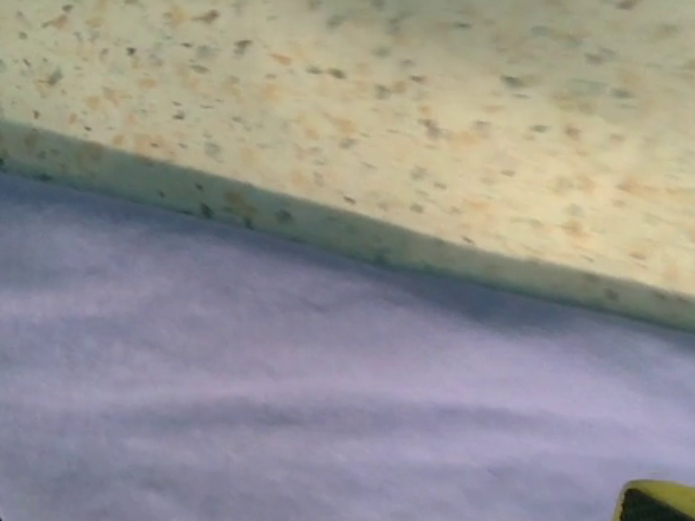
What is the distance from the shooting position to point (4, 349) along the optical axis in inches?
5.02

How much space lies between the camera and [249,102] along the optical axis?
0.416 ft

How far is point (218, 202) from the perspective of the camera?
0.131m

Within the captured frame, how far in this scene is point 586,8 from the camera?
139 millimetres

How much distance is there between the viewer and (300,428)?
0.149 metres

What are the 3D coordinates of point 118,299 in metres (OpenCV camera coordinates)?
(-0.049, 0.008, 0.131)

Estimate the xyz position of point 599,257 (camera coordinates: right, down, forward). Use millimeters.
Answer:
(60, -1, 156)

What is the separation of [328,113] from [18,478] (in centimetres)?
10.7

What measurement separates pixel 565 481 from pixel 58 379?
0.133m

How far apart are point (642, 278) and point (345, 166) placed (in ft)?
0.266

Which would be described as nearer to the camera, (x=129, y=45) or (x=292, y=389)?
(x=129, y=45)

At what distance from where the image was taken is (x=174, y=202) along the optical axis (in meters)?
0.128

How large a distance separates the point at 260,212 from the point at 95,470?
0.071 m

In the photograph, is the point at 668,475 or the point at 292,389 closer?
the point at 292,389

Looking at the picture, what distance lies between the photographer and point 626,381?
0.550 feet

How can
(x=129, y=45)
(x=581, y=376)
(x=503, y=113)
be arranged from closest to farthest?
(x=129, y=45) < (x=503, y=113) < (x=581, y=376)

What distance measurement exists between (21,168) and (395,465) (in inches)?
4.36

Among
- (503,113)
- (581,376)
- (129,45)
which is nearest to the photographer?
(129,45)

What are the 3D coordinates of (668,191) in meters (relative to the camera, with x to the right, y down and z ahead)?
(0.076, -0.016, 0.156)

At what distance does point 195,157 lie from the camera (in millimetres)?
127

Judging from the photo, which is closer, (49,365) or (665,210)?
(49,365)

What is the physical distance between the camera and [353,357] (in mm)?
148
